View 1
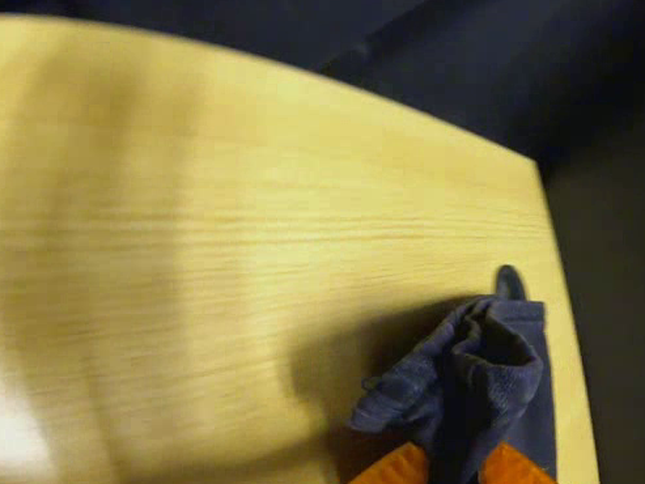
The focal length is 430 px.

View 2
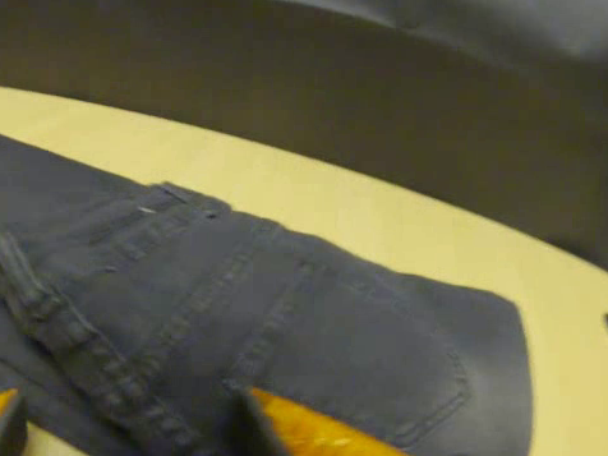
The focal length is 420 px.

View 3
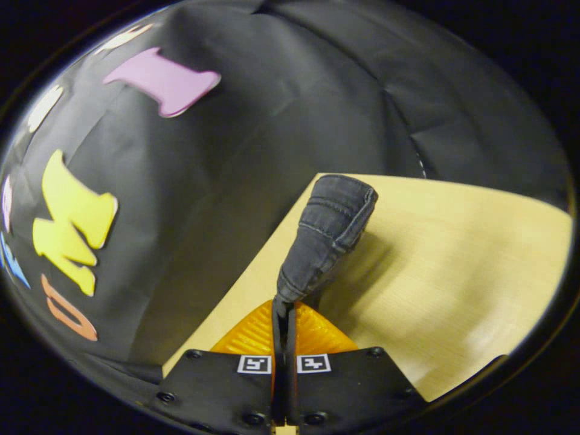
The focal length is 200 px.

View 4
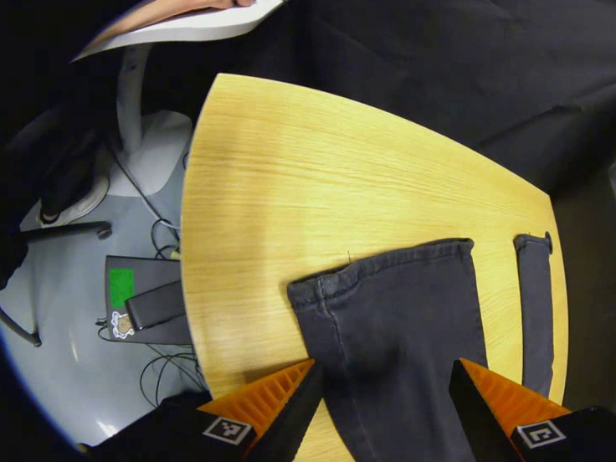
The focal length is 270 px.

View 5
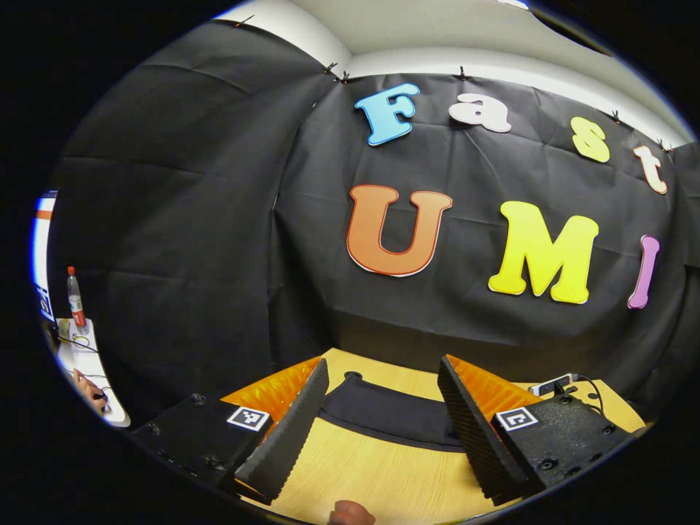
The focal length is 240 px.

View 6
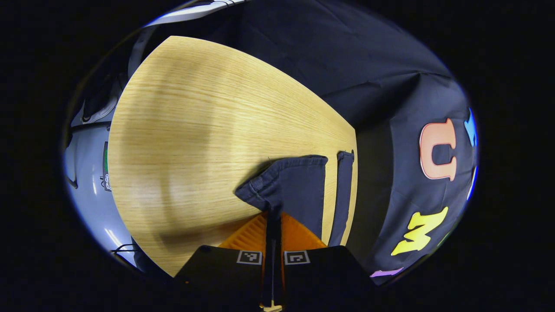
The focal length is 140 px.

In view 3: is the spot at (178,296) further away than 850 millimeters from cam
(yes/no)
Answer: No
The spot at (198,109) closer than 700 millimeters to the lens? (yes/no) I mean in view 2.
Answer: Yes
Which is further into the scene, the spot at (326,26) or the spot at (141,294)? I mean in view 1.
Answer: I'd go with the spot at (326,26).
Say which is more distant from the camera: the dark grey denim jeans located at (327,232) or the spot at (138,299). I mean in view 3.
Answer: the spot at (138,299)
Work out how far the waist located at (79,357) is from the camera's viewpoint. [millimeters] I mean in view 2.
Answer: Roughly 152 millimeters from the viewpoint.
